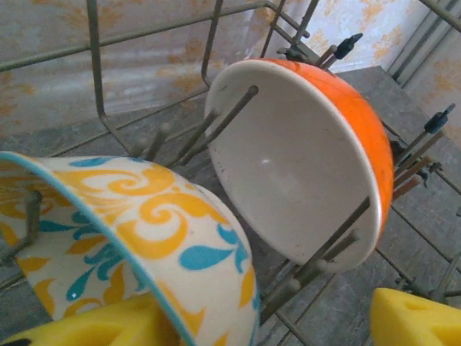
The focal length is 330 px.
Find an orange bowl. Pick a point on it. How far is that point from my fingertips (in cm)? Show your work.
Where the fingertips would meet: pixel (277, 304), depth: about 9.3 cm
Orange bowl: pixel (341, 138), depth: about 13.1 cm
Ahead = object depth - fingertip depth = 13.1 - 9.3 = 3.8 cm
Right of the fingertips: about 2.5 cm
Down from the fingertips: about -5.1 cm
Straight-line distance = sqrt(ahead^2 + right^2 + down^2) = sqrt(3.8^2 + 2.5^2 + (-5.1)^2) = 6.8 cm
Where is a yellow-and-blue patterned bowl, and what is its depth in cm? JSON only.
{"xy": [154, 225], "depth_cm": 8.3}
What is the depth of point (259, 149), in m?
0.194
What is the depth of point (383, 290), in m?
0.087
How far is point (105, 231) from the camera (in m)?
0.074
